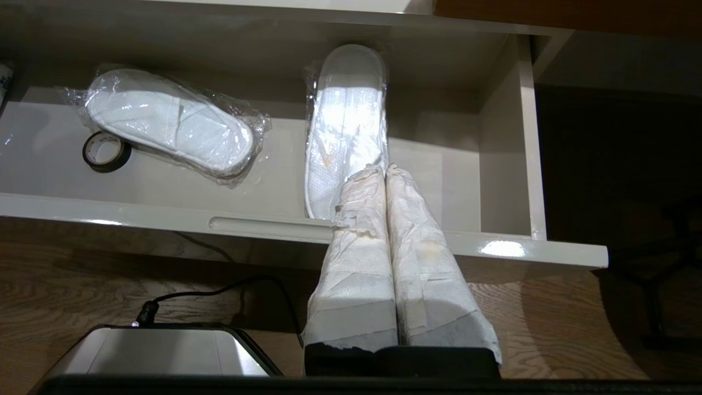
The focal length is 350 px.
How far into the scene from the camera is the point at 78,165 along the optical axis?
0.512 m

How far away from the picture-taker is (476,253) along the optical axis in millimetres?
256

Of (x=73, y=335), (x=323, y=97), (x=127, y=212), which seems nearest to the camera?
(x=127, y=212)

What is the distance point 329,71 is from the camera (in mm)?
445

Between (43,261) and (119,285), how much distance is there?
0.210 m

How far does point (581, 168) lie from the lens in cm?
88.1

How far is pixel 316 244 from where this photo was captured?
0.265 metres

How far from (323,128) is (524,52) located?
0.234 meters

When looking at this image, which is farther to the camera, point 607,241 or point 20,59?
point 607,241

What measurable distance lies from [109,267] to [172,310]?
0.639 ft

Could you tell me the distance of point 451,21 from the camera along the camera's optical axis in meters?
0.344

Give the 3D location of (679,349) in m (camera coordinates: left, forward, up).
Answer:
(-0.703, 0.754, -0.320)

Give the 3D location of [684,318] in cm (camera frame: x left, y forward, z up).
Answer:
(-75.5, 79.8, -26.7)

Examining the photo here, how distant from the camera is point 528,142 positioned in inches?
13.01

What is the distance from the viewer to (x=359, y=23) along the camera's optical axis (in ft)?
1.172

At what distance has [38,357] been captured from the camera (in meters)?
0.795

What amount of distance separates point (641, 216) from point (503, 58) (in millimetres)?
727

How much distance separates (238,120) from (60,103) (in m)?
0.303

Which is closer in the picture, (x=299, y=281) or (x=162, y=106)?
(x=162, y=106)

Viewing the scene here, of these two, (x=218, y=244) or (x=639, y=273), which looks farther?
(x=639, y=273)

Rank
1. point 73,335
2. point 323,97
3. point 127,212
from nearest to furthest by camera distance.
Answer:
point 127,212
point 323,97
point 73,335

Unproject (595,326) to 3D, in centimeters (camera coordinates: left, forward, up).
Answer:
(-54.1, 78.1, -27.9)

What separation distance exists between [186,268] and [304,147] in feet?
1.721
